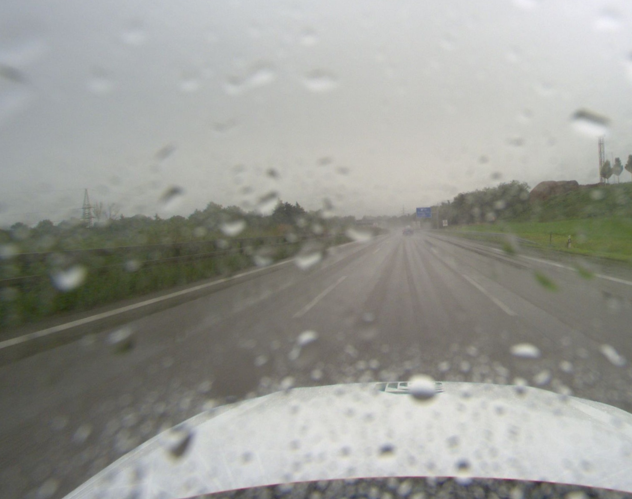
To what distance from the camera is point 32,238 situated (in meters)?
10.2

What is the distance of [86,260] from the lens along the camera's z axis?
11.0m

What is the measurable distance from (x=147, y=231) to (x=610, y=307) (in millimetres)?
12466

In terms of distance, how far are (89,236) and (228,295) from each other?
221 inches

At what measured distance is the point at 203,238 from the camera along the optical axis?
1660 centimetres

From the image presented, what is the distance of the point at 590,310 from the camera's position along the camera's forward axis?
659 cm

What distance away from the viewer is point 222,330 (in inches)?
270

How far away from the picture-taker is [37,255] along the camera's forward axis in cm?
928

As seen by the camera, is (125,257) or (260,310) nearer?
(260,310)

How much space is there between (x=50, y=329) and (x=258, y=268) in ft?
30.4

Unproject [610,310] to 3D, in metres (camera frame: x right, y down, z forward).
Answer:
(4.99, 1.06, 6.27)

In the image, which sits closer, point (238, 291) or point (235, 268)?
point (238, 291)

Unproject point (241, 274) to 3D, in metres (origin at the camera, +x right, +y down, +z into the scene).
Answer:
(-2.40, 0.80, 15.28)

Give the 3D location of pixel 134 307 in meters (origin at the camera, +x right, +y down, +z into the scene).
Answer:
(-3.54, 1.13, 9.53)

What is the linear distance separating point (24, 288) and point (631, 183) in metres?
79.0

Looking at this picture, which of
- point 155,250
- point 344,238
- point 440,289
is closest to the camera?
point 440,289

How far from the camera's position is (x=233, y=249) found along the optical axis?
62.6ft

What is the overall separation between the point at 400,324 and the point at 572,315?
2936 mm

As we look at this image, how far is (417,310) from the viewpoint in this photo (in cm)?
752

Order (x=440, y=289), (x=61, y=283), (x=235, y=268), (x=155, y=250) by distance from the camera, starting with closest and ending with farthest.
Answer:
(x=61, y=283), (x=440, y=289), (x=155, y=250), (x=235, y=268)

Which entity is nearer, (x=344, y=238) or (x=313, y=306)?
(x=313, y=306)

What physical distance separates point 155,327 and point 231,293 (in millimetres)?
3410

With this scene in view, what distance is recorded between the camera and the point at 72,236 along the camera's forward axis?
35.9 feet
